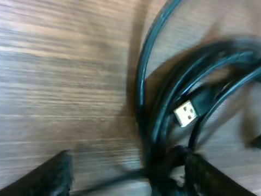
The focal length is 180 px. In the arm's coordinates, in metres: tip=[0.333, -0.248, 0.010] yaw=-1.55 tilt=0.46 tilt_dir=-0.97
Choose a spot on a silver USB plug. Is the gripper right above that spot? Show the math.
Silver USB plug: at (186, 113)
Where the gripper would land: (116, 143)
Error right in the image ≈ 0.041 m
Error up in the image ≈ 0.020 m
Image right, in the arm's axes = (cos(yaw), sin(yaw)) = (cos(-1.55), sin(-1.55)) = (0.021, -1.000)
Image up, in the arm's axes = (-sin(yaw), cos(yaw)) = (1.000, 0.021)
Move = error right * image right + error up * image up = 0.041 * (0.021, -1.000) + 0.020 * (1.000, 0.021) = (0.021, -0.041) m
Goal = tip + move = (0.333, -0.248) + (0.021, -0.041) = (0.354, -0.289) m
Length of the move = sqrt(0.021^2 + (-0.041)^2) = 0.046 m
Lined up (within 0.02 m)? 0.046 >= 0.02, so no
